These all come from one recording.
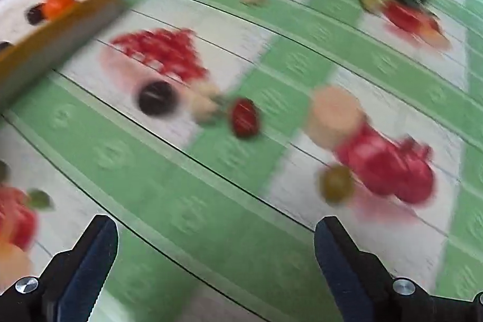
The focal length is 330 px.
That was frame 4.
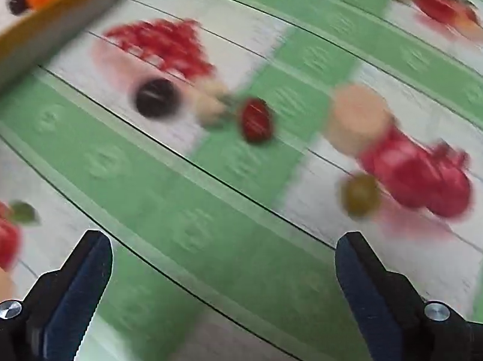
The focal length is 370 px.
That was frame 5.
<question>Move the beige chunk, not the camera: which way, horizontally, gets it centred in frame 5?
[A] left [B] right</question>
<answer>A</answer>
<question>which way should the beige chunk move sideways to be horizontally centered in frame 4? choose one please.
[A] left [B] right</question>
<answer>A</answer>
